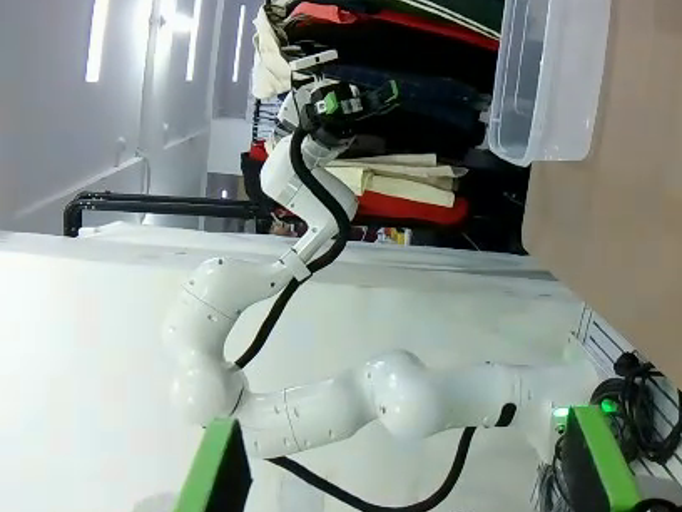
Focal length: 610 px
Quick sanity check: pixel (268, 203) more than 100 cm out from the camera? Reply YES or NO. YES
Is the camera more than 100 cm away from pixel (144, 203)? Reply YES or NO. YES
Of pixel (368, 444) and pixel (639, 174), which sits deeper in the scene? pixel (368, 444)
camera to pixel (25, 496) distance pls
Report lengths in centimetres. Just the number. 233
What distance is pixel (19, 82) from the camera at, in centimetres? Just the number. 233
